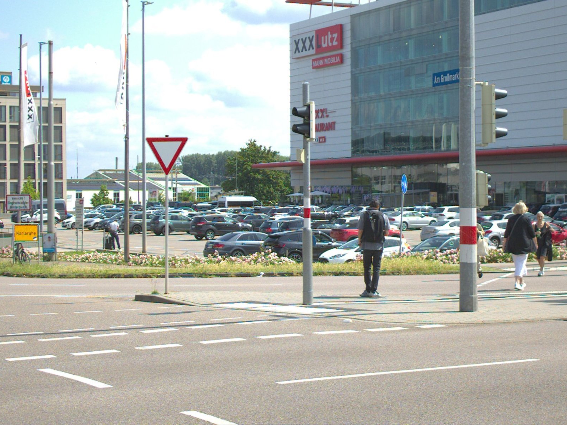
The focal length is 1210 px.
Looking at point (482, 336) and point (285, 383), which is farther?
point (482, 336)

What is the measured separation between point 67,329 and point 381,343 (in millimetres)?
5229

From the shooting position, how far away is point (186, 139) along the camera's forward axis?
23.1 metres

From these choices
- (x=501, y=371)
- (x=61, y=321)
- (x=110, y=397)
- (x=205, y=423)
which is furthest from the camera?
(x=61, y=321)

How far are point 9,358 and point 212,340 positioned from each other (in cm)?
231

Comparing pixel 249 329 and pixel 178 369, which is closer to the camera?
pixel 178 369

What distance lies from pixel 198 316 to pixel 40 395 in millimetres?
7727

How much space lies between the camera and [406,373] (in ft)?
35.4

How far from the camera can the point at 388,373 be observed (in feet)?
35.2

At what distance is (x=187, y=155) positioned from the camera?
2315 cm

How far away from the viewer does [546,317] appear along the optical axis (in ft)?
51.3

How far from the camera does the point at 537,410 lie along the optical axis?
335 inches

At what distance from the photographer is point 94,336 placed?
50.0ft

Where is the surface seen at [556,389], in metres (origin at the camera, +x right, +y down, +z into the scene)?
(2.13, 1.37, 9.49)

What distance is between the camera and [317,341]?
13.6m

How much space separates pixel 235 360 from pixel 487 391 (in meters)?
3.23

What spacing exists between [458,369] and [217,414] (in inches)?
120

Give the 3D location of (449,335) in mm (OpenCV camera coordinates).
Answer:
(1881, 1393, 13782)

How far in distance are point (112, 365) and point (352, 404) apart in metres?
3.80

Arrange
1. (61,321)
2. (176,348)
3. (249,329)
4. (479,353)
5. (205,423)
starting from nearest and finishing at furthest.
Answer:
(205,423)
(479,353)
(176,348)
(249,329)
(61,321)

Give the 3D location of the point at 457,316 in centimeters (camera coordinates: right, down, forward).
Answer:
(231, 137, 1611)

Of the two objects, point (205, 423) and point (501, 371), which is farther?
point (501, 371)

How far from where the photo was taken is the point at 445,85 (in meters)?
17.5
